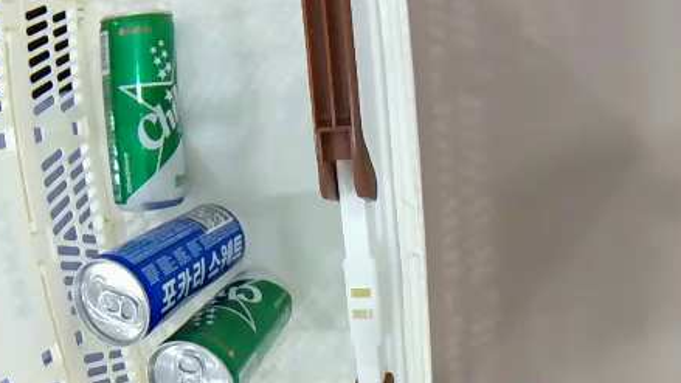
would the blue can be more than 1 in across
Answer: Yes
Could you check which is nearer to the camera, the blue can or the Shopping basket? Answer in a sentence.
Answer: The nearer to the camera, of the blue can and the Shopping basket, is the Shopping basket.
